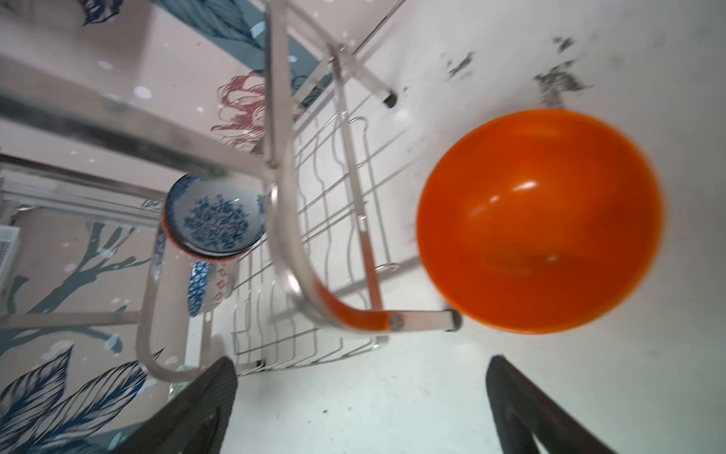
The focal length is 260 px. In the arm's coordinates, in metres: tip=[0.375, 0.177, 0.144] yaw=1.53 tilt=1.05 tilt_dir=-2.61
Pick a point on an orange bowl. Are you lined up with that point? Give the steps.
Orange bowl: pixel (542, 220)
Where the gripper would land, going straight down: (484, 345)
Error right in the image ≈ 0.053 m
Error up in the image ≈ 0.072 m
Image right, in the arm's axes = (cos(yaw), sin(yaw)) = (cos(1.53), sin(1.53)) = (0.041, 0.999)
Image up, in the arm's axes = (-sin(yaw), cos(yaw)) = (-0.999, 0.041)
Move = error right × image right + error up × image up = 0.053 × (0.041, 0.999) + 0.072 × (-0.999, 0.041) = (-0.070, 0.056) m
New position = tip + move = (0.375, 0.177) + (-0.070, 0.056) = (0.305, 0.233) m
Length of the move = √((-0.070)² + 0.056²) = 0.090 m
Lined up (within 0.02 m)? 0.090 ≥ 0.02, so no
